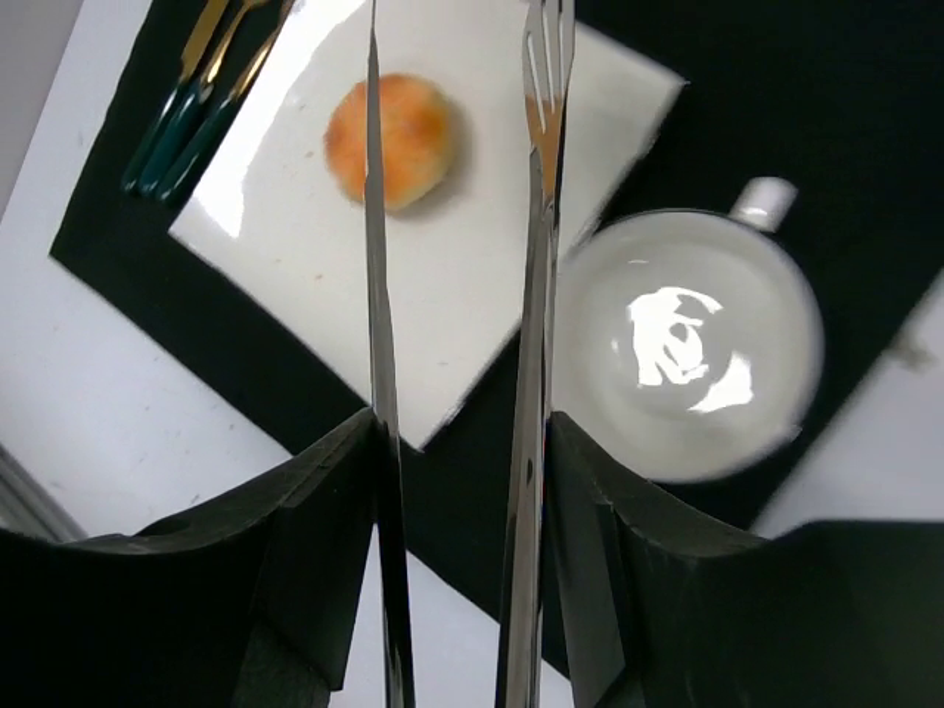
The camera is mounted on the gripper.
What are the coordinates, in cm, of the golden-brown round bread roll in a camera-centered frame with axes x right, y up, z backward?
(-3.3, 11.2, -27.0)
